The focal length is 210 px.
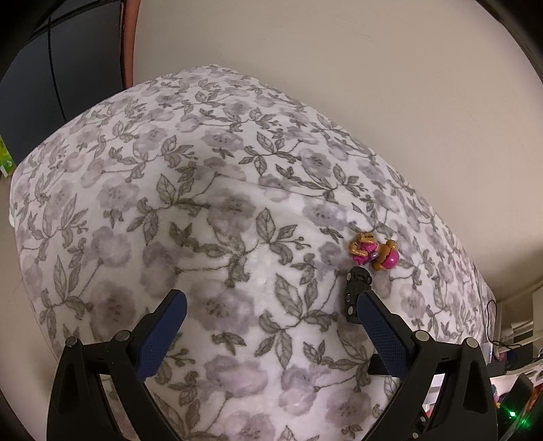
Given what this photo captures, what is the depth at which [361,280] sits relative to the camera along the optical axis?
0.803ft

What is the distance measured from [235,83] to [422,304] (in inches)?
26.21

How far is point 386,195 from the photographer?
37.4 centimetres

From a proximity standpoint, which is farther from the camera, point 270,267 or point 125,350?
point 270,267

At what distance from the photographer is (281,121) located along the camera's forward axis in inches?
15.67

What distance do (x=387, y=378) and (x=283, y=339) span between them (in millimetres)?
174

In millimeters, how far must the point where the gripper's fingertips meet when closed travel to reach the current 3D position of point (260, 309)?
102

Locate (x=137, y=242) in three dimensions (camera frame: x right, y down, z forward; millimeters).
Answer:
(-159, 11, 214)

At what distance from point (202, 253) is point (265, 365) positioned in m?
0.144

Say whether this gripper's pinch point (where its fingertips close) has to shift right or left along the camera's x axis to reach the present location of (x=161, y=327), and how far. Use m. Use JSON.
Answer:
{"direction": "left", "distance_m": 0.049}

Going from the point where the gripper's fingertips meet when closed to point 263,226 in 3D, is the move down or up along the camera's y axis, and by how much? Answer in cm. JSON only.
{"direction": "up", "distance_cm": 4.4}

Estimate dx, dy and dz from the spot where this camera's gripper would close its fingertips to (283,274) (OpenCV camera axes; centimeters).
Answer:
(1.6, 1.4, 11.5)

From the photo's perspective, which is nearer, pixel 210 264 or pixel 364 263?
pixel 210 264

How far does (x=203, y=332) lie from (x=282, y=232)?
0.156 m

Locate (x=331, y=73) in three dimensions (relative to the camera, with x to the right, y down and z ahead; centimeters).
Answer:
(15.3, -40.1, 39.3)

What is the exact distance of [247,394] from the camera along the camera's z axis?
0.170 meters

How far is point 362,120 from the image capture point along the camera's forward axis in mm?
422

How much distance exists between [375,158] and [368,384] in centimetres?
45.7

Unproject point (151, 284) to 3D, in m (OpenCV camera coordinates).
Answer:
(-0.131, 0.057, 0.198)

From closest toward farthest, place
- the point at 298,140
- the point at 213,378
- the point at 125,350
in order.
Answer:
the point at 125,350 → the point at 213,378 → the point at 298,140

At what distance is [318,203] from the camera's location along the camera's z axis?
297mm

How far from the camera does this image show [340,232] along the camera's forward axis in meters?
0.297

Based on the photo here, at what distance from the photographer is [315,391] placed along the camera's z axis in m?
0.186

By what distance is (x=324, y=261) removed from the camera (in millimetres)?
267

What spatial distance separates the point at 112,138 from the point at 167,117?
0.384 ft

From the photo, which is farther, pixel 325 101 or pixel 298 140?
pixel 325 101

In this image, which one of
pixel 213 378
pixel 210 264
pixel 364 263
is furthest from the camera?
pixel 364 263
